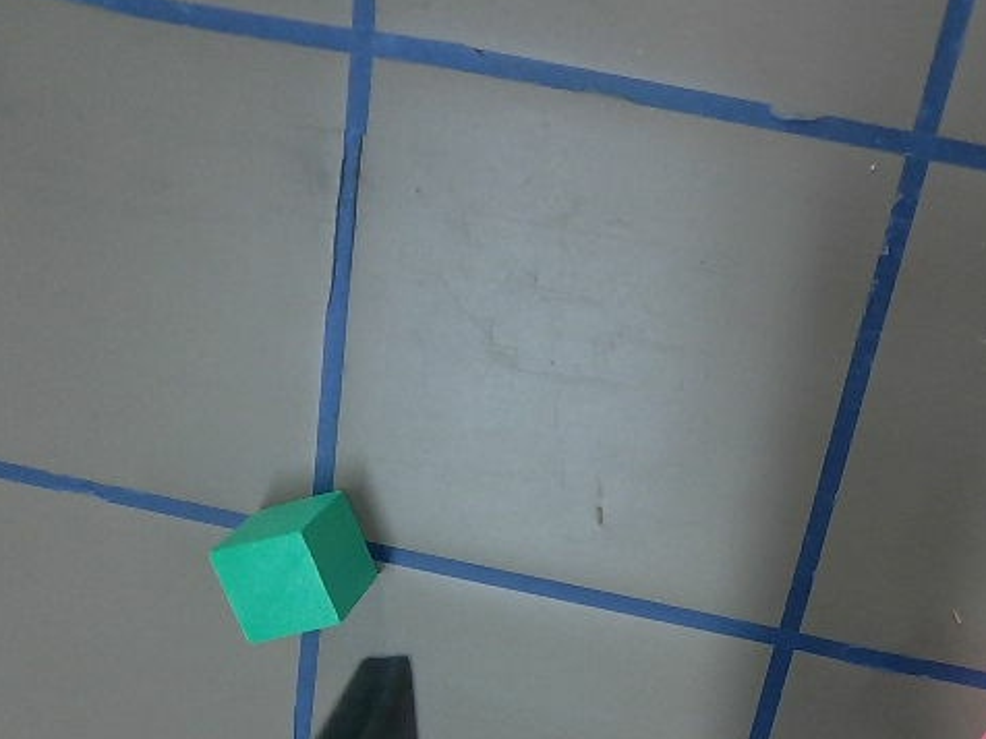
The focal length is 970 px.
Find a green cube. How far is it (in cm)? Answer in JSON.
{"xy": [297, 566], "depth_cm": 43.9}
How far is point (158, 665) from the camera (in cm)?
52.7
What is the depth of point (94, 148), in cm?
43.8
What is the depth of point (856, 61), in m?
0.39
